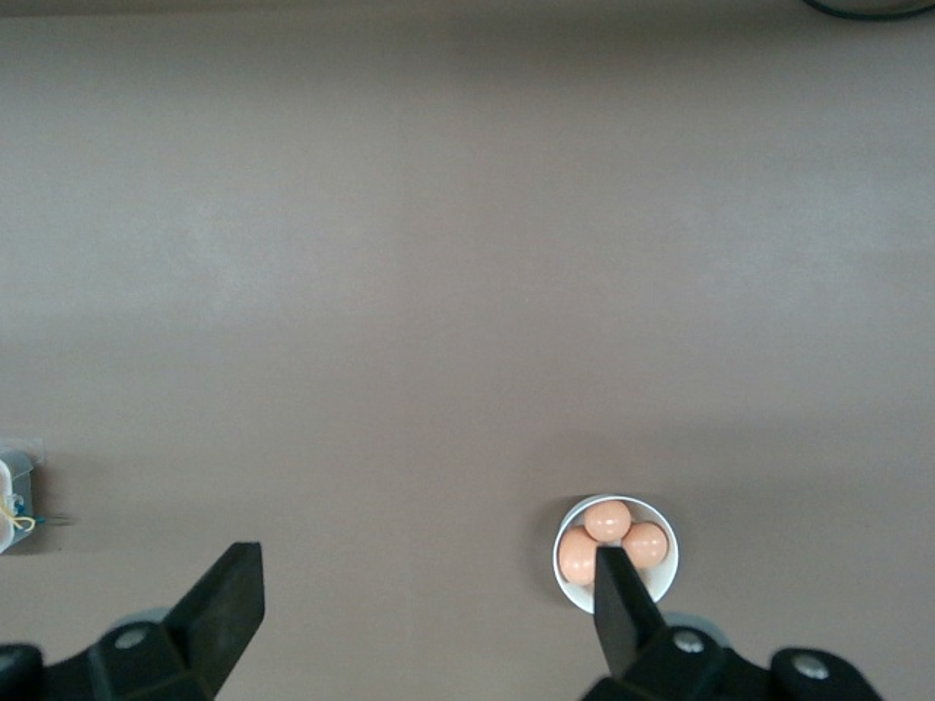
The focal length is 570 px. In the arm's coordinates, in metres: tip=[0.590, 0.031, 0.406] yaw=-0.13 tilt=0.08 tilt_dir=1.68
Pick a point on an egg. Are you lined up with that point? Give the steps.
Egg: pixel (608, 519)
Spot straight below the gripper: (464, 397)
Error right in the image: about 0.133 m
Error up in the image: about -0.111 m
Image right, in the arm's axes = (cos(yaw), sin(yaw)) = (cos(-0.13), sin(-0.13)) = (0.992, -0.130)
Image up, in the arm's axes = (-sin(yaw), cos(yaw)) = (0.130, 0.992)
Move = error right * image right + error up * image up = 0.133 * (0.992, -0.130) + (-0.111) * (0.130, 0.992) = (0.118, -0.127) m
Target = tip + move = (0.590, 0.031) + (0.118, -0.127) = (0.708, -0.096) m
Distance to move = sqrt(0.118^2 + (-0.127)^2) = 0.173 m
Lined up (within 0.02 m)? 0.173 >= 0.02, so no
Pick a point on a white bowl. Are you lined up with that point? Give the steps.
White bowl: pixel (658, 577)
Spot straight below the gripper: (464, 397)
Error right in the image: about 0.183 m
Error up in the image: about -0.172 m
Image right, in the arm's axes = (cos(yaw), sin(yaw)) = (cos(-0.13), sin(-0.13)) = (0.992, -0.130)
Image up, in the arm's axes = (-sin(yaw), cos(yaw)) = (0.130, 0.992)
Move = error right * image right + error up * image up = 0.183 * (0.992, -0.130) + (-0.172) * (0.130, 0.992) = (0.159, -0.194) m
Target = tip + move = (0.590, 0.031) + (0.159, -0.194) = (0.749, -0.163) m
Distance to move = sqrt(0.159^2 + (-0.194)^2) = 0.251 m
Lined up (within 0.02 m)? 0.251 >= 0.02, so no
